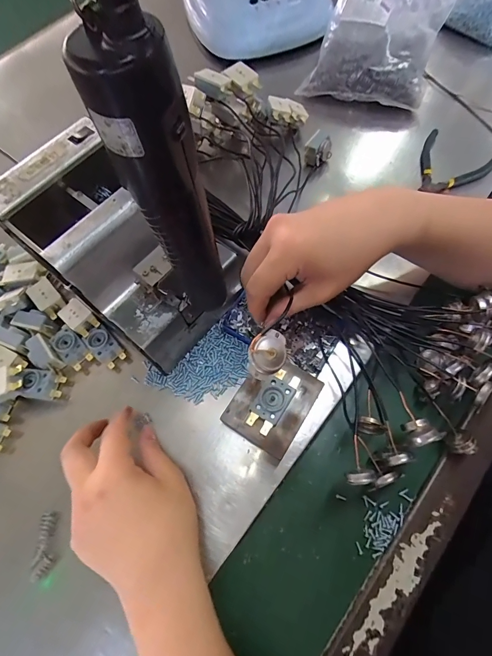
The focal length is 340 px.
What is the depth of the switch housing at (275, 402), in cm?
30.4
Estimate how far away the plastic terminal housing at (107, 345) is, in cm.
36.2
